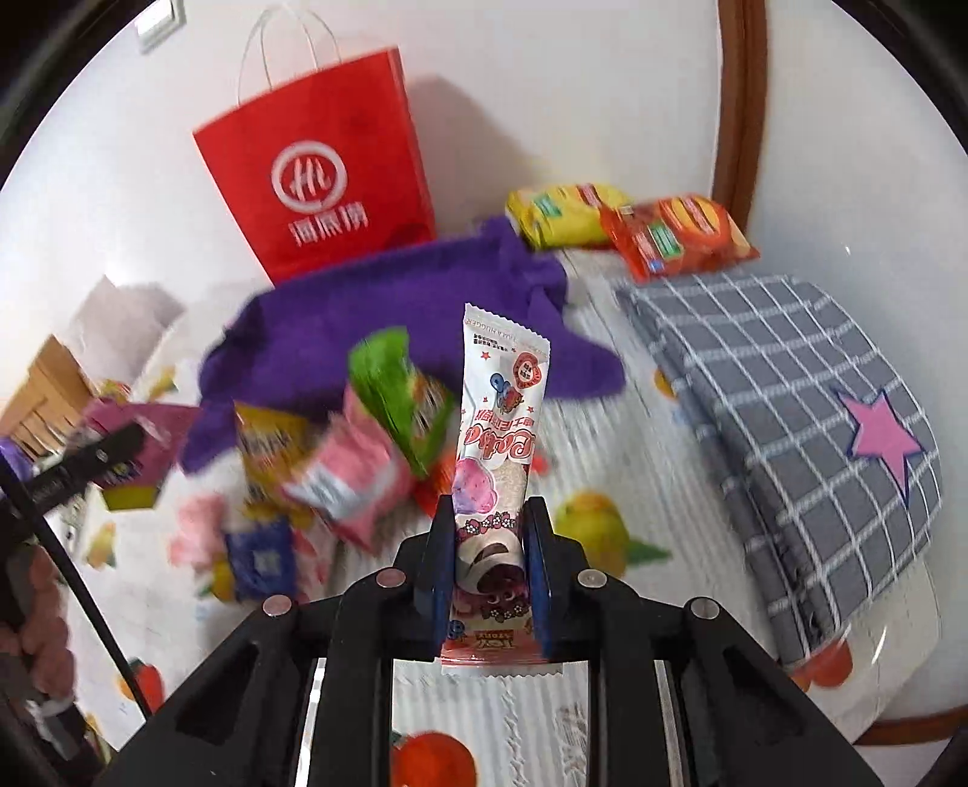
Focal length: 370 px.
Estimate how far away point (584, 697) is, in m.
0.15
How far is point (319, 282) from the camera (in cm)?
38.9
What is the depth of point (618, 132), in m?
0.40
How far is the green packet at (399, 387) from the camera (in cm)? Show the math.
Actual size ~ 8.7 cm
Edges: (363, 339), (443, 447)
Apparent size = sqrt((443 - 363)**2 + (447 - 339)**2) = 134 px
Depth = focal length * actual size / apparent size = 370 * 8.7 / 134 = 24.0 cm
